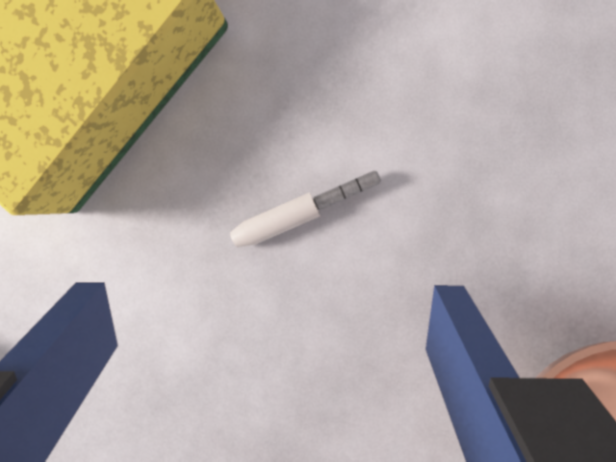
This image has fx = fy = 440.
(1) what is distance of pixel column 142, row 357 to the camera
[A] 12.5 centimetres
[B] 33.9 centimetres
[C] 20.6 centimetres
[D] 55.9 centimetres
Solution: C
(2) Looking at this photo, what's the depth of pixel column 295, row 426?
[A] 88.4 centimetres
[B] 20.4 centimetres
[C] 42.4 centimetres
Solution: B
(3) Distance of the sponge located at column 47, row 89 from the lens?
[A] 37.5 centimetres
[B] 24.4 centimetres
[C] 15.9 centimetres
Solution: C
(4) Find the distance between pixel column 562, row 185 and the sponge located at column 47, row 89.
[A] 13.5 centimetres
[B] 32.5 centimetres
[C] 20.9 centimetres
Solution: C
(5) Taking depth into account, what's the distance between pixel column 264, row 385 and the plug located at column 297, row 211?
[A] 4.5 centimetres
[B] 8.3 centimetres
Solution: B
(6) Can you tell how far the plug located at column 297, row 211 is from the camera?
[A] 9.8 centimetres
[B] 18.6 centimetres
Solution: B
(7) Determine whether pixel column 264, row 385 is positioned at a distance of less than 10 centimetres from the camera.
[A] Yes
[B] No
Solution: B
